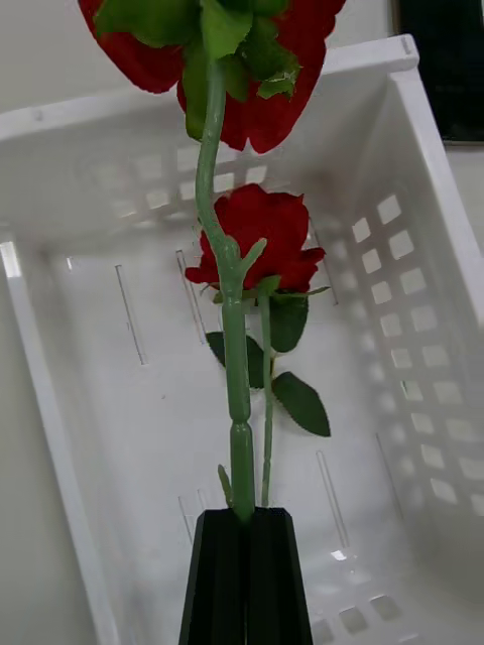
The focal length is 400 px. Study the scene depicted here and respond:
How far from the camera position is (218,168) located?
26.5cm

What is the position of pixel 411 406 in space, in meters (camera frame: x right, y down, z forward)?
(0.130, 0.061, 0.293)

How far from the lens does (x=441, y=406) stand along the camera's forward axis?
0.263 metres

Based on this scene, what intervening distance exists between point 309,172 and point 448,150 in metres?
0.145

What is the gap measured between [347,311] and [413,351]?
0.059m

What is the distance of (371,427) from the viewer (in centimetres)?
30.5

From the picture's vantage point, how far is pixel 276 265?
255mm

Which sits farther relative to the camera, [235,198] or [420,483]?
[420,483]

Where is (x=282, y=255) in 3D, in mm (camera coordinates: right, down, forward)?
(29, -44, 253)

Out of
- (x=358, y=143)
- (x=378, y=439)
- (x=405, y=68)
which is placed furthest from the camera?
(x=378, y=439)

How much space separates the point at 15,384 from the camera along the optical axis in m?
0.295

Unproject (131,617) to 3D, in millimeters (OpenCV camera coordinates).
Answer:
(-72, 200, 267)

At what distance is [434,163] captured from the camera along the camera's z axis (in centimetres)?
22.2

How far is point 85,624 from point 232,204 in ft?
1.030

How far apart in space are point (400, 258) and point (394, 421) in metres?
0.128

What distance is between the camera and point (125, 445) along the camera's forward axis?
28.6cm

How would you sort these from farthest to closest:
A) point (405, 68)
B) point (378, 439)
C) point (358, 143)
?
point (378, 439) > point (358, 143) > point (405, 68)

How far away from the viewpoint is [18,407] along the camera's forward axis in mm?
294

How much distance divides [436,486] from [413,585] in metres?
0.071

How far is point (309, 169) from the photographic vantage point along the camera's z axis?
0.295 metres

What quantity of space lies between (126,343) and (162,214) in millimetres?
101

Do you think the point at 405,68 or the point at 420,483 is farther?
the point at 420,483

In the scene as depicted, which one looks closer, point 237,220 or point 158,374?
point 237,220
